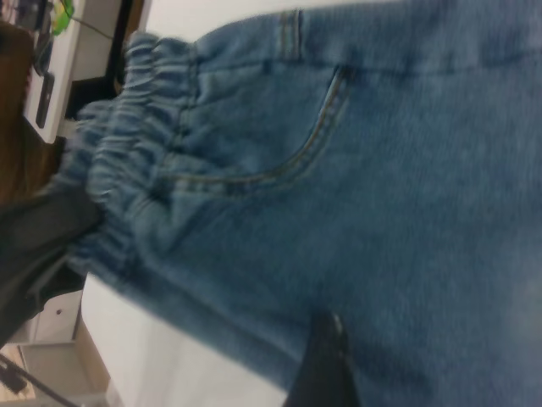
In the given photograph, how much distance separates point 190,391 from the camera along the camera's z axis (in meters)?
0.441

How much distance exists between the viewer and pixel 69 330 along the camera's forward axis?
7.542 feet

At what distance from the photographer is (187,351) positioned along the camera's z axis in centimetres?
45.0

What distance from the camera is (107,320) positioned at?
0.619m

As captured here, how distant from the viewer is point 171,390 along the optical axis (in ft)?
1.539

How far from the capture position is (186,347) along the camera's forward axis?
1.484 ft

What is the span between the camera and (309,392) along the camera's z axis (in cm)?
8.8

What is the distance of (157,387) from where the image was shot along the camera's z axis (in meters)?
0.493

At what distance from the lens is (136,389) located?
53.1 cm
